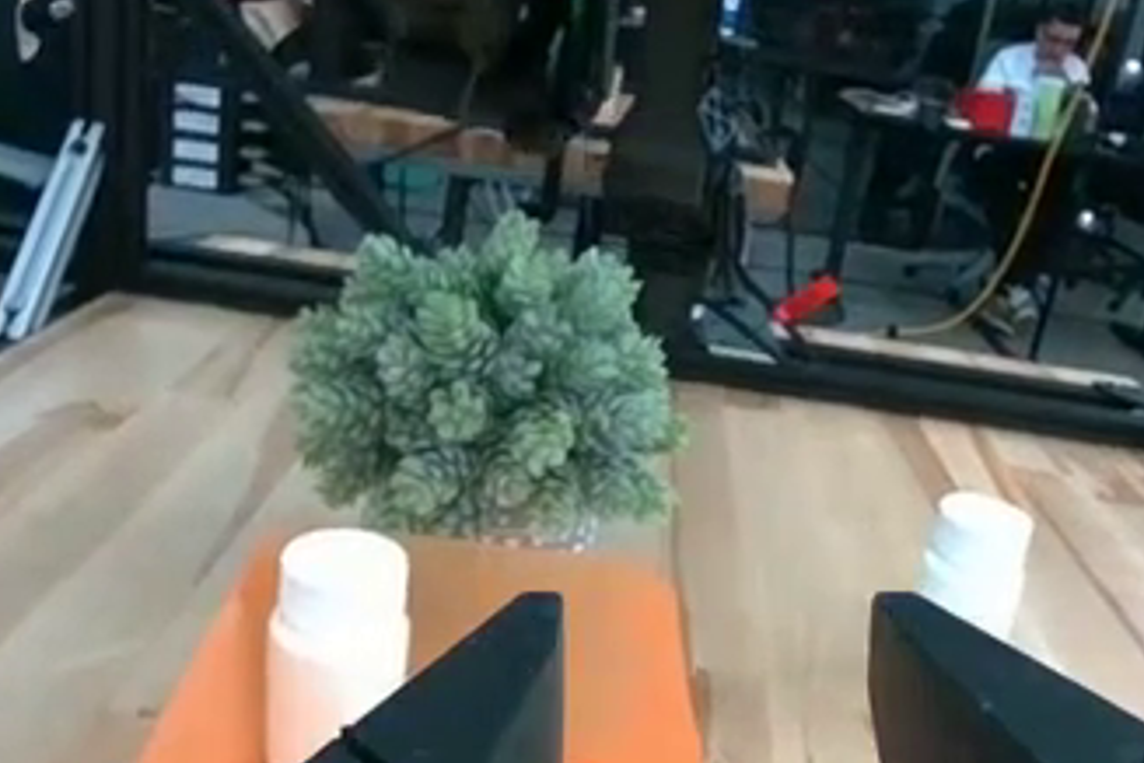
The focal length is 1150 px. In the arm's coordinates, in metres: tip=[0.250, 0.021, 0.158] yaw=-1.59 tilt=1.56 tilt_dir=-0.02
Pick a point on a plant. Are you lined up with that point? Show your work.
Plant: pixel (488, 425)
Where the gripper would land if lowered straight down: below the picture
Offset right in the picture ≈ -0.052 m
Offset up in the picture ≈ 0.268 m
Picture right, in the arm's axes = (cos(yaw), sin(yaw)) = (cos(-1.59), sin(-1.59)) = (-0.019, -1.000)
Picture up, in the arm's axes = (-sin(yaw), cos(yaw)) = (1.000, -0.019)
Move = offset right * picture right + offset up * picture up = -0.052 * (-0.019, -1.000) + 0.268 * (1.000, -0.019) = (0.269, 0.047) m
New position = tip + move = (0.250, 0.021) + (0.269, 0.047) = (0.519, 0.068) m
Distance to move = sqrt(0.269^2 + 0.047^2) = 0.273 m
Lined up (within 0.02 m)? 0.273 >= 0.02, so no
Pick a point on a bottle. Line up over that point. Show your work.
Bottle: pixel (341, 593)
Where the gripper would land if lowered straight down: below the picture
Offset right in the picture ≈ -0.082 m
Offset up in the picture ≈ 0.185 m
Picture right, in the arm's axes = (cos(yaw), sin(yaw)) = (cos(-1.59), sin(-1.59)) = (-0.019, -1.000)
Picture up, in the arm's axes = (-sin(yaw), cos(yaw)) = (1.000, -0.019)
Move = offset right * picture right + offset up * picture up = -0.082 * (-0.019, -1.000) + 0.185 * (1.000, -0.019) = (0.187, 0.078) m
New position = tip + move = (0.250, 0.021) + (0.187, 0.078) = (0.437, 0.099) m
Distance to move = sqrt(0.187^2 + 0.078^2) = 0.203 m
Already lined up (within 0.02 m)? 0.203 >= 0.02, so no
